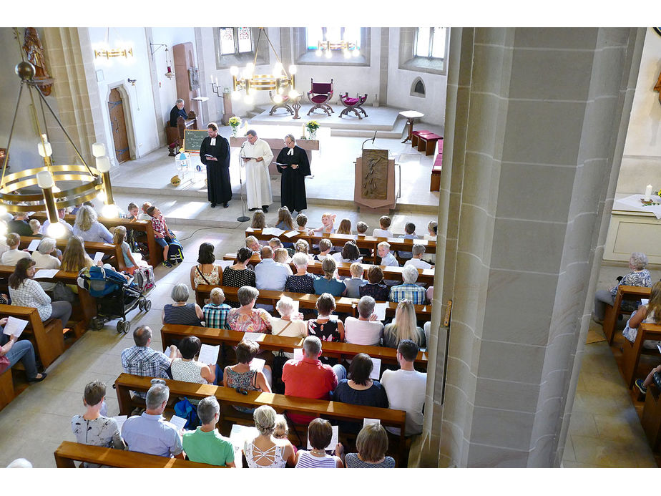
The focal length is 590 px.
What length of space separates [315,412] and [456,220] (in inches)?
79.6

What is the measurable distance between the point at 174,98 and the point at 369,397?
1258 centimetres

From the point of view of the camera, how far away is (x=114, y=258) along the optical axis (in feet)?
25.3

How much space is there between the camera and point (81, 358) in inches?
261

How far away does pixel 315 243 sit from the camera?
8.51m

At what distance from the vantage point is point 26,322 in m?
5.92

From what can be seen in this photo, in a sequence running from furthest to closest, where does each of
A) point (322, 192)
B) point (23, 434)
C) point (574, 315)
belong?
point (322, 192), point (23, 434), point (574, 315)

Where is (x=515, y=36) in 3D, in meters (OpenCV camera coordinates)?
(0.84, -0.96, 2.65)

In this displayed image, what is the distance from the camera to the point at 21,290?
244 inches

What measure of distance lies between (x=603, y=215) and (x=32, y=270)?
5.68 metres

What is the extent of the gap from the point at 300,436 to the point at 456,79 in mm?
3222

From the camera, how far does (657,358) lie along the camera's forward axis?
635 centimetres

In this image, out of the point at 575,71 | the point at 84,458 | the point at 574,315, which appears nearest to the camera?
the point at 575,71

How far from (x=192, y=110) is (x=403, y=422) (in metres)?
13.0

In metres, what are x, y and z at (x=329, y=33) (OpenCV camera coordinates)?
(-0.03, -6.78, 18.61)

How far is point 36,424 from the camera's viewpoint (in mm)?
5586

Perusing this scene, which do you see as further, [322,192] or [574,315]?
[322,192]

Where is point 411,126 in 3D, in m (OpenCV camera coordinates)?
(2.14, -3.20, 15.48)

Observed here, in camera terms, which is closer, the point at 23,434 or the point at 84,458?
the point at 84,458

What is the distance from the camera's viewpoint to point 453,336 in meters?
3.54

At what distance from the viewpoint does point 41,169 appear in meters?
4.30

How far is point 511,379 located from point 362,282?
10.7 ft
